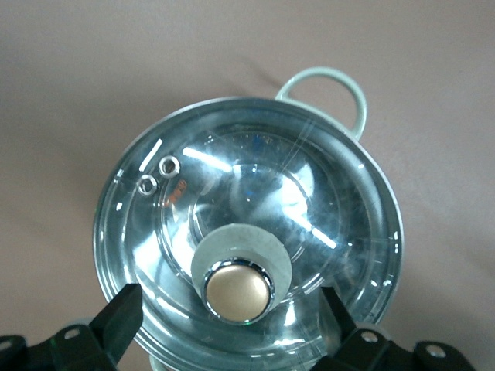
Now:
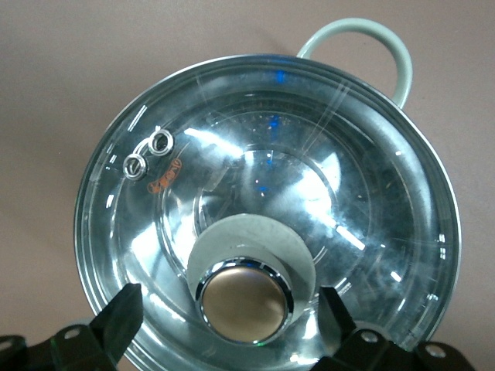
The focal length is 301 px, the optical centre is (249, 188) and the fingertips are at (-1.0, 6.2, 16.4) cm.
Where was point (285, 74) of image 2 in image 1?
[268, 111]
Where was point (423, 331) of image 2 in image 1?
[378, 310]
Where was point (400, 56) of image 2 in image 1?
[358, 98]
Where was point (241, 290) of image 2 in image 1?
[235, 283]
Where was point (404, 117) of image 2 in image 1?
[360, 148]
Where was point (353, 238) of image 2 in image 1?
[325, 238]
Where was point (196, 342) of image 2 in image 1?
[196, 331]
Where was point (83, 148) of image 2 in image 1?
[83, 154]
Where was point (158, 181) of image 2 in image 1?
[166, 197]
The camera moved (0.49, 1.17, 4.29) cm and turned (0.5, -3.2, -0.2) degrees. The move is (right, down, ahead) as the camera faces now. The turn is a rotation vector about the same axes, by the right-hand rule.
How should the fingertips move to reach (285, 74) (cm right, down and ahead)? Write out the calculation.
In image 1: (268, 111)
Lens distortion: small
Corrected for the turn = (268, 111) rotated by (-0.5, 3.2, 0.2) degrees = (285, 114)
Shift in y = 114 − 74 = 40 px
Pixels from centre = 114 − 188 = -74 px
Depth = (focal length × move down − pixels from centre × move ahead) ÷ shift = (301 × 1.17 − (-74) × 4.29) ÷ 40 = (352.17 − (-317.46)) ÷ 40 = 669.63 ÷ 40 = 16.7 cm
Right of the camera = (x − centre x) × depth ÷ focal length = (285 − 249) × 16.7 ÷ 301 = 2.0 cm
Down from the camera = (y − centre y) × depth ÷ focal length = (74 − 188) × 16.7 ÷ 301 = -6.3 cm
From the fingertips = (right, down, depth) − fingertips = (2.0, -6.3, 16.7) − (-1.0, 6.2, 16.4) = (3.0, -12.5, 0.3) cm
Between the fingers? no
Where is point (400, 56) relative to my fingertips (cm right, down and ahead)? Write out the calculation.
In image 1: (358, 98)
Lens distortion: small
Corrected for the turn = (358, 98) rotated by (-0.5, 3.2, 0.2) degrees = (377, 99)
Shift in y = 99 − 56 = 43 px
Pixels from centre = 99 − 188 = -89 px
Depth = (focal length × move down − pixels from centre × move ahead) ÷ shift = (301 × 1.17 − (-89) × 4.29) ÷ 43 = (352.17 − (-381.81)) ÷ 43 = 733.98 ÷ 43 = 17.1 cm
Right of the camera = (x − centre x) × depth ÷ focal length = (400 − 249) × 17.1 ÷ 301 = 8.6 cm
Down from the camera = (y − centre y) × depth ÷ focal length = (56 − 188) × 17.1 ÷ 301 = -7.5 cm
From the fingertips = (right, down, depth) − fingertips = (8.6, -7.5, 17.1) − (-1.0, 6.2, 16.4) = (9.6, -13.7, 0.7) cm
Between the fingers? no
